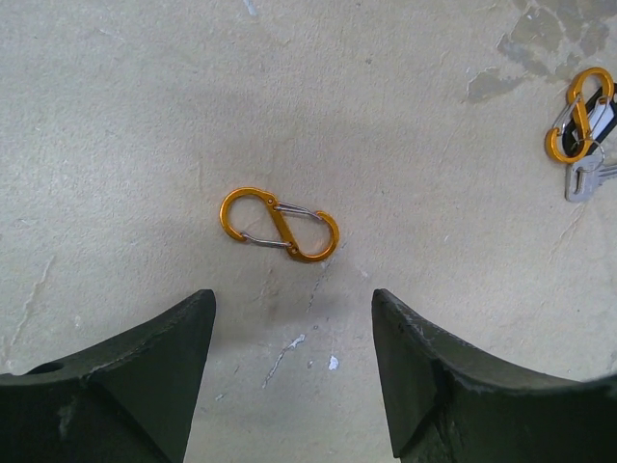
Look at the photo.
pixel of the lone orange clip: x=280, y=224
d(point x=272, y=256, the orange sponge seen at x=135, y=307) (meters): orange sponge not visible
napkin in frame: NO
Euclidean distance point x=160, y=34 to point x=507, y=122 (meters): 0.162
